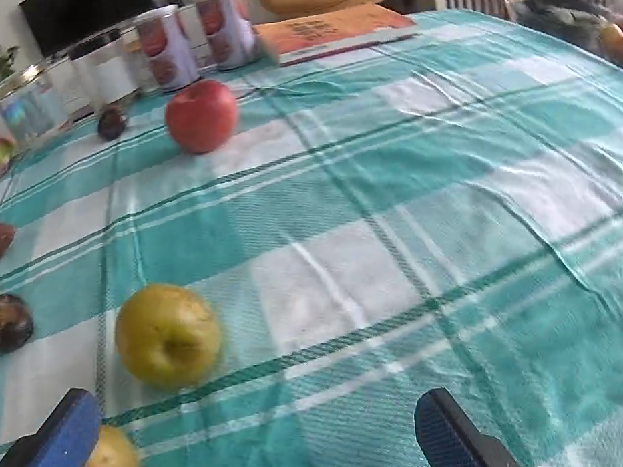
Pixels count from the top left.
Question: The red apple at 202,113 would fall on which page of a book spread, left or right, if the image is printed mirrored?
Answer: Right.

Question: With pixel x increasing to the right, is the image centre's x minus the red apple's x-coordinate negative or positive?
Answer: Positive.

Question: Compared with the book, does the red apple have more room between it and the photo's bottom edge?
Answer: No.

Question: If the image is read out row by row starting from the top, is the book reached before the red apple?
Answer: Yes.

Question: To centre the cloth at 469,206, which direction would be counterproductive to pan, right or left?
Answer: Left.

